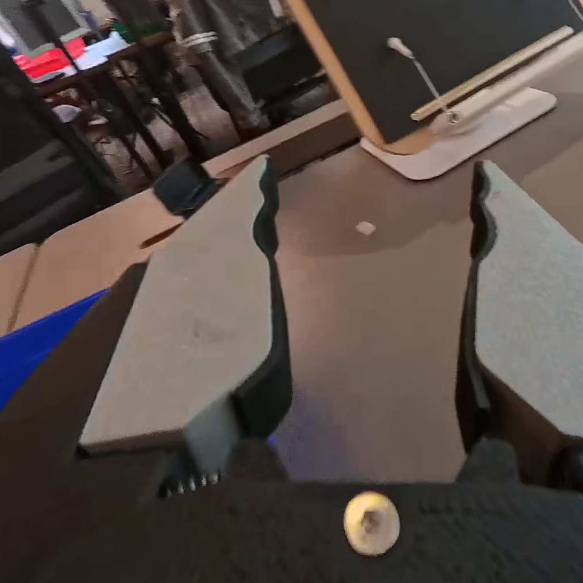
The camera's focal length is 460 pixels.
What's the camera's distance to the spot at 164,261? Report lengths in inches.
3.9in
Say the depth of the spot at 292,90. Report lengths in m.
1.985m
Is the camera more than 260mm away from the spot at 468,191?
yep
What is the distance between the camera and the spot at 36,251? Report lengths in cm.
75.7cm
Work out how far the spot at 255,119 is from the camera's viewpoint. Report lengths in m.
1.784m
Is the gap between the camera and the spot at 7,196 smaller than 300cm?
yep
